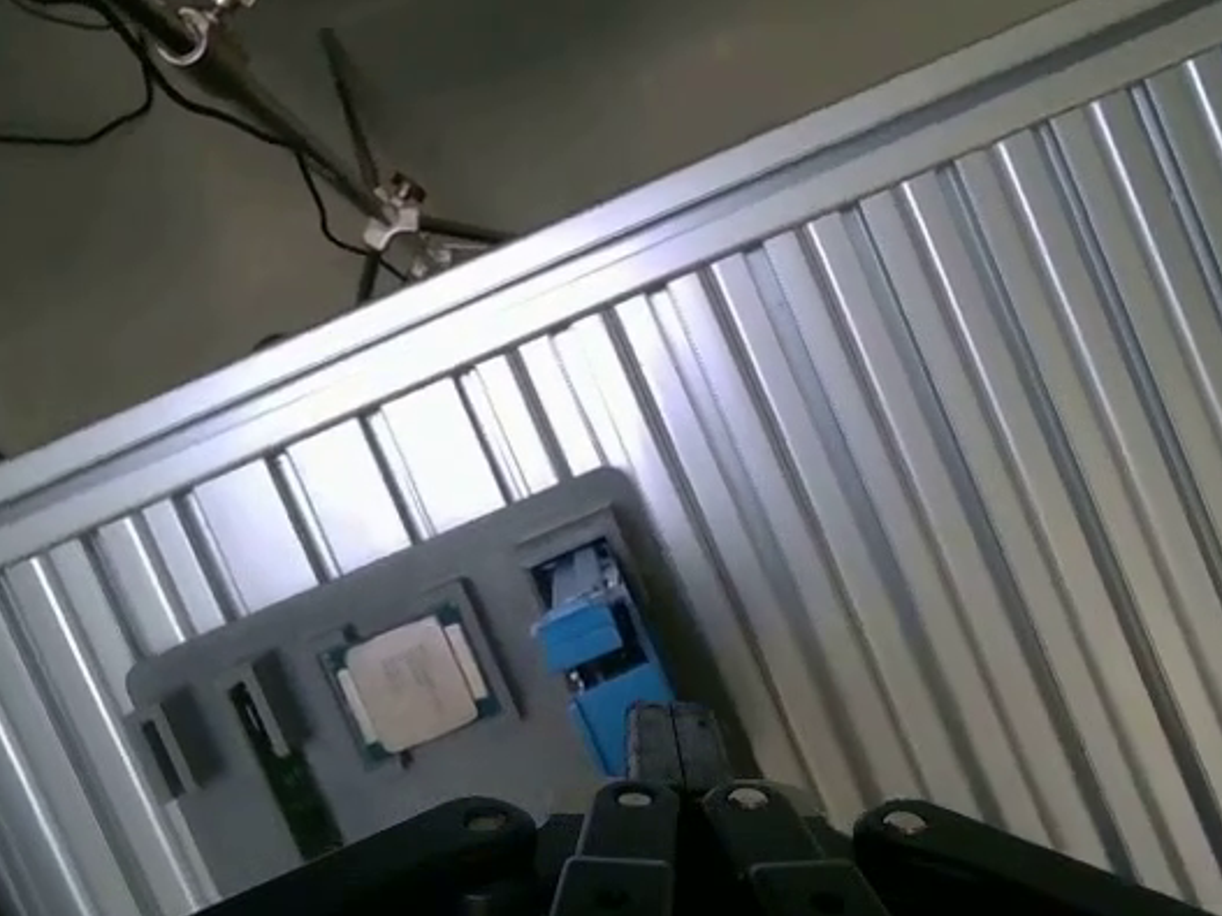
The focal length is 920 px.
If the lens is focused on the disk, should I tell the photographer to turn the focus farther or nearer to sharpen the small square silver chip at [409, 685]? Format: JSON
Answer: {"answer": "farther"}
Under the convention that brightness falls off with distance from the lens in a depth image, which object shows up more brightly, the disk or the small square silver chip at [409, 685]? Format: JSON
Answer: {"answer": "the disk"}
